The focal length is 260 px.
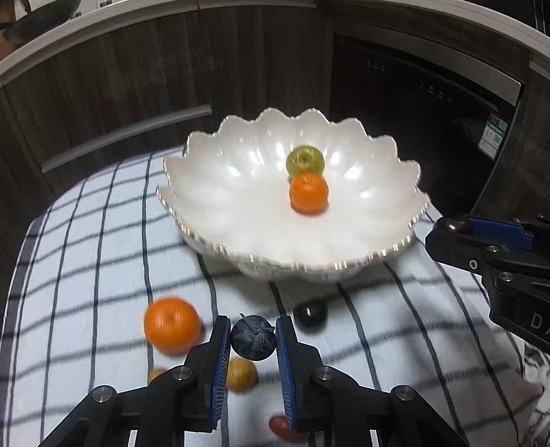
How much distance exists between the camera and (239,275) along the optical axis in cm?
24.7

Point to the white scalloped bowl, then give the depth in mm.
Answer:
(212, 204), 304 mm

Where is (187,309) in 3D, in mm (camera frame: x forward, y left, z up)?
(189, 68, -67)

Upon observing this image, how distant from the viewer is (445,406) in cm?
14.5

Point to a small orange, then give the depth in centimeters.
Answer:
(309, 193), 28.0 centimeters

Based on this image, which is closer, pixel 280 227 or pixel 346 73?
pixel 280 227

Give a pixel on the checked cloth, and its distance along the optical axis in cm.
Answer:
(92,265), 24.8 cm

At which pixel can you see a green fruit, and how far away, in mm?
[304, 160], 308 mm

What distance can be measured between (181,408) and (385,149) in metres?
0.34

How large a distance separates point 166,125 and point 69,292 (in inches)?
24.91

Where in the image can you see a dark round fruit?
(310,315)

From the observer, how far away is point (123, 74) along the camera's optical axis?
1.822 ft

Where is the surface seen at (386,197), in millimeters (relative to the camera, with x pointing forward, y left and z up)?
(291, -131, 34)

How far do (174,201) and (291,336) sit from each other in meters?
0.19

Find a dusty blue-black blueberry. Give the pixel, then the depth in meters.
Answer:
(253, 337), 0.107 meters

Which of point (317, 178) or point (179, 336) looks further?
point (317, 178)

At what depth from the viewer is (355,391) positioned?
0.06m

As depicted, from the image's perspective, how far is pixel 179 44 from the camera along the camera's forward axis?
1.875 feet

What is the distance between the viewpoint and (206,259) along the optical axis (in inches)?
10.23

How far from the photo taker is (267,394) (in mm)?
167

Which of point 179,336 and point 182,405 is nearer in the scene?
point 182,405

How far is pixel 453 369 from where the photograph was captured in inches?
6.60
